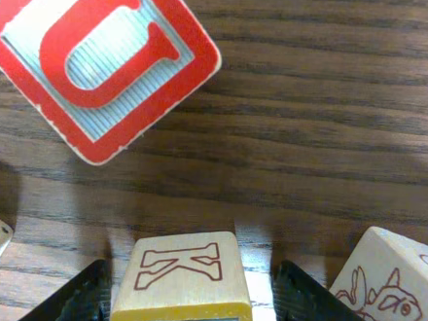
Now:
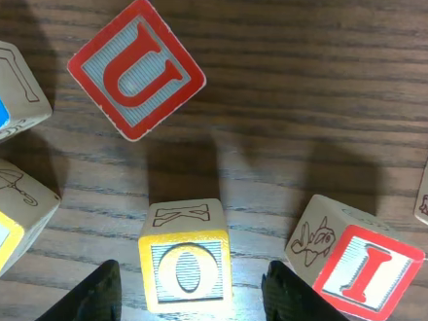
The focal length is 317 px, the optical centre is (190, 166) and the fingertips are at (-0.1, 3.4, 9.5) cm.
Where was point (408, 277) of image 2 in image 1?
out of view
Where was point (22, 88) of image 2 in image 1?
out of view
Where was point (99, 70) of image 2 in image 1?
[33, 42]
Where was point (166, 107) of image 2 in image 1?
[152, 108]
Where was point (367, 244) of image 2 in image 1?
out of view
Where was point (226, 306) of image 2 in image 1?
out of view
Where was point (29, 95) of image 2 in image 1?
out of view
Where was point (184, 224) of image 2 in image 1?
[182, 286]
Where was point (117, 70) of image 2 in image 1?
[63, 42]
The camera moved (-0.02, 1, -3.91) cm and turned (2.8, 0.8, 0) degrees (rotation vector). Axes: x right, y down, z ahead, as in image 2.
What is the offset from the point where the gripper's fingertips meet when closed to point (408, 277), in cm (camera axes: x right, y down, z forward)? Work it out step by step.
Same point in image 1: out of view, so can't triangulate
Depth ~ 10.5 cm
Right of the camera = (x - centre x) * depth / focal length = (408 - 190) * 10.5 / 317 = 7.2 cm
Down from the camera = (y - centre y) * depth / focal length = (277 - 166) * 10.5 / 317 = 3.7 cm
From the fingertips = (right, down, depth) - fingertips = (7.2, 3.7, 10.5) - (-0.1, 3.4, 9.5) = (7.3, 0.3, 1.0) cm
Between the fingers? no
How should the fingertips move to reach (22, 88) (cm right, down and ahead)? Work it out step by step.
Same point in image 1: out of view, so can't triangulate
Depth ~ 10.7 cm
Right of the camera = (x - centre x) * depth / focal length = (22 - 190) * 10.7 / 317 = -5.7 cm
Down from the camera = (y - centre y) * depth / focal length = (88 - 166) * 10.7 / 317 = -2.6 cm
From the fingertips = (right, down, depth) - fingertips = (-5.7, -2.6, 10.7) - (-0.1, 3.4, 9.5) = (-5.6, -6.0, 1.2) cm
Between the fingers? no
